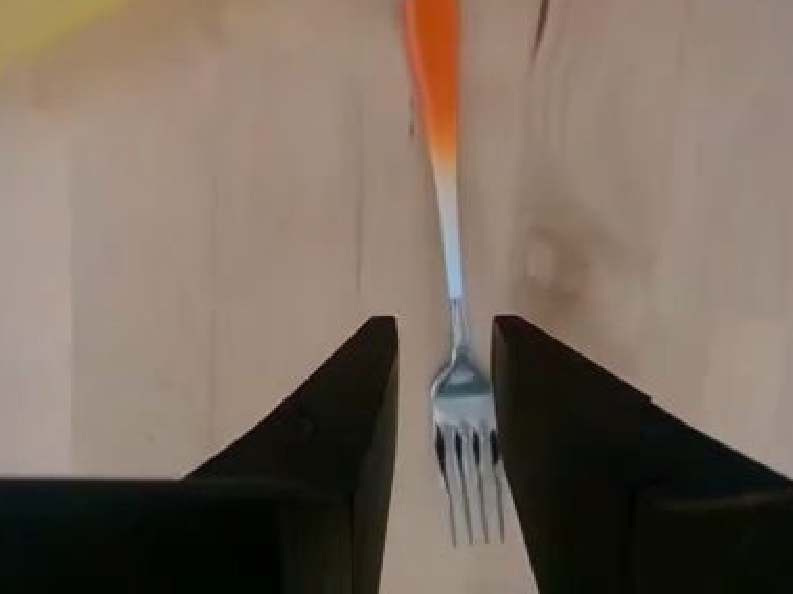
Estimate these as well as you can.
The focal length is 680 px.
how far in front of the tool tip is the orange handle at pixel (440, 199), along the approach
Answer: 0.109 m
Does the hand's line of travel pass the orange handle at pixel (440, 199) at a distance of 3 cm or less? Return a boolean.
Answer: True
